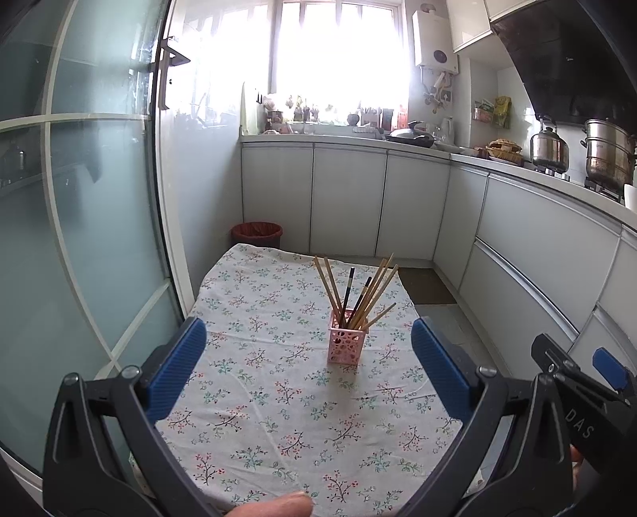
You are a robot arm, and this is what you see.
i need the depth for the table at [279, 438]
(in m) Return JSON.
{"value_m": 0.315}
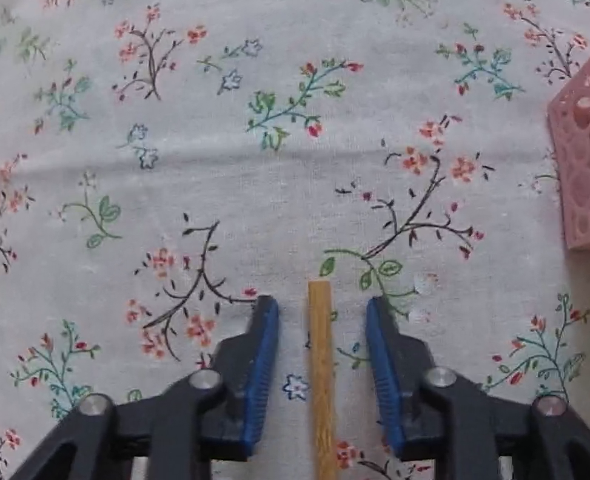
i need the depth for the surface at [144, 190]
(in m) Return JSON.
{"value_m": 0.137}
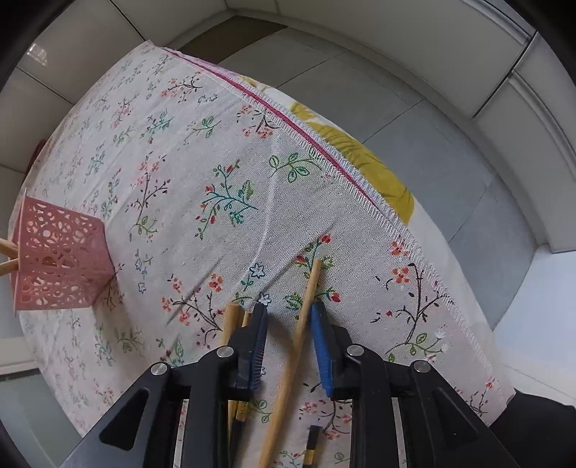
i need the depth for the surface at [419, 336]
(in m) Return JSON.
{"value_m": 0.111}
